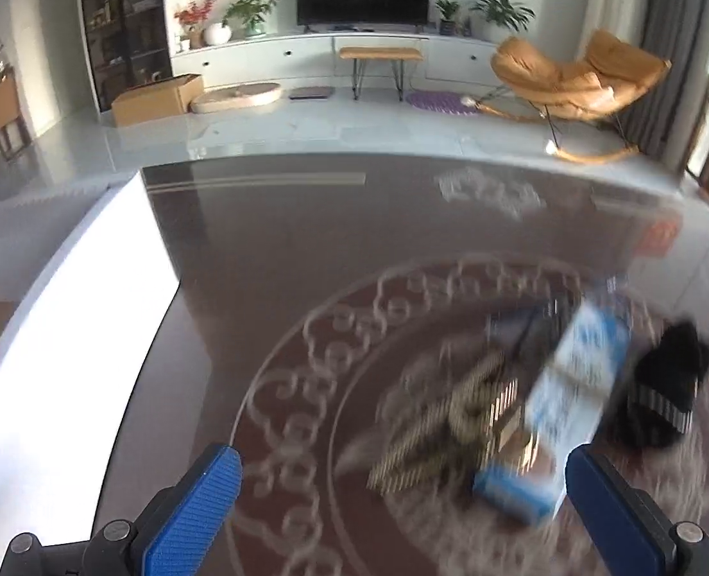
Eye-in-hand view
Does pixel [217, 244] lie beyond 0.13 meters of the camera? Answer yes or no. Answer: Yes.
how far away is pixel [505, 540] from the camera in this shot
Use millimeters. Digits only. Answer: 152
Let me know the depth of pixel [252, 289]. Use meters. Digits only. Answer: 0.289
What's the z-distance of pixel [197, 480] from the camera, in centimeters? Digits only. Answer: 8.5
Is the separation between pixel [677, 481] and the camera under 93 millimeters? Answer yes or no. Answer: No.
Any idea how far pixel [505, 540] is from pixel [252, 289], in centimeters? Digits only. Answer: 23.5
